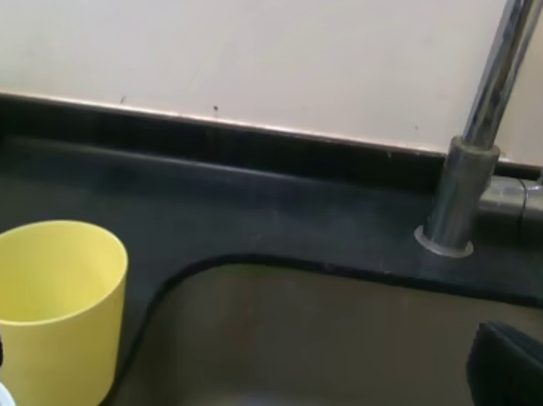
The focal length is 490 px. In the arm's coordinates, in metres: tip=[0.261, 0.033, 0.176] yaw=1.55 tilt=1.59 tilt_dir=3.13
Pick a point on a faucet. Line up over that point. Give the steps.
Faucet: at (503, 79)
Where the gripper would land: below the image
Offset right in the image ≈ 0.184 m
Offset up in the image ≈ 0.269 m
Image right, in the arm's axes = (cos(yaw), sin(yaw)) = (cos(1.55), sin(1.55)) = (0.021, 1.000)
Image up, in the arm's axes = (-sin(yaw), cos(yaw)) = (-1.000, 0.021)
Move = offset right × image right + offset up × image up = 0.184 × (0.021, 1.000) + 0.269 × (-1.000, 0.021) = (-0.265, 0.190) m
New position = tip + move = (0.261, 0.033) + (-0.265, 0.190) = (-0.004, 0.223) m
Length of the move = √((-0.265)² + 0.190²) = 0.326 m
Lined up before the move (within 0.02 m)? 0.326 ≥ 0.02, so no
